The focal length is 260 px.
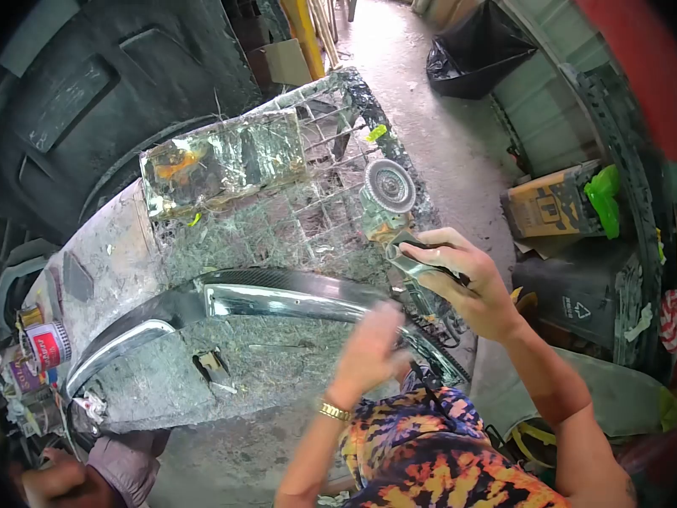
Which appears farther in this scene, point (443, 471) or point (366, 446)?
point (366, 446)

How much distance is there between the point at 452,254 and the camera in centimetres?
21.8

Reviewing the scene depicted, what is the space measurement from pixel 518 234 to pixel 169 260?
166.1cm

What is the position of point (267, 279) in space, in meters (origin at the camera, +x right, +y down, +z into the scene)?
(-0.130, 0.045, 0.460)

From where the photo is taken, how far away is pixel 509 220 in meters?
1.332

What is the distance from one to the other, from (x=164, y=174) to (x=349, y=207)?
1.069 feet

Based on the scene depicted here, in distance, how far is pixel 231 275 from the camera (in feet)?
1.524

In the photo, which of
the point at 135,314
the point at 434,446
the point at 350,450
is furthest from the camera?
the point at 350,450

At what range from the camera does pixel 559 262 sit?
3.263 ft

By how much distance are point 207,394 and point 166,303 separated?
0.764ft

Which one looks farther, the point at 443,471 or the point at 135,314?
the point at 135,314

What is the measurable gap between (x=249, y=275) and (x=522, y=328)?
43.8 cm

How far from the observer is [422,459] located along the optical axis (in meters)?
0.283

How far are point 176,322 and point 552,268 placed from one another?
1531 mm

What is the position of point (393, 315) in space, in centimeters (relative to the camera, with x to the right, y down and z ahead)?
(9.2, 10.3, 42.0)

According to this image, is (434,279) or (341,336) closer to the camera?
(434,279)

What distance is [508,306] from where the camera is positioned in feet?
0.687

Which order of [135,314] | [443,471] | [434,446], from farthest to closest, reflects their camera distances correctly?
[135,314] → [434,446] → [443,471]

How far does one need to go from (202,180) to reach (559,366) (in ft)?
1.676

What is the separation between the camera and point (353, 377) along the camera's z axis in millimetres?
378

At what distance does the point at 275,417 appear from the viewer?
131.3 centimetres

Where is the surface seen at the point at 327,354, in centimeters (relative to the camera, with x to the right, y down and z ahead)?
(-2.2, 19.7, 48.4)

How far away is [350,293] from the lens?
448 millimetres
